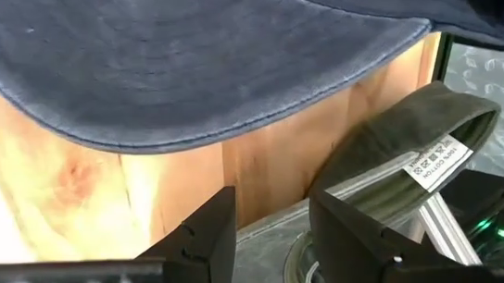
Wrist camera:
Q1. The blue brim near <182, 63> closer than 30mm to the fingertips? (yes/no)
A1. No

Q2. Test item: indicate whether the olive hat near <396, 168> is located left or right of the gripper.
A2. right

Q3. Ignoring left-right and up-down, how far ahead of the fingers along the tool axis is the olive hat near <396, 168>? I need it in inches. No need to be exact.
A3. 2

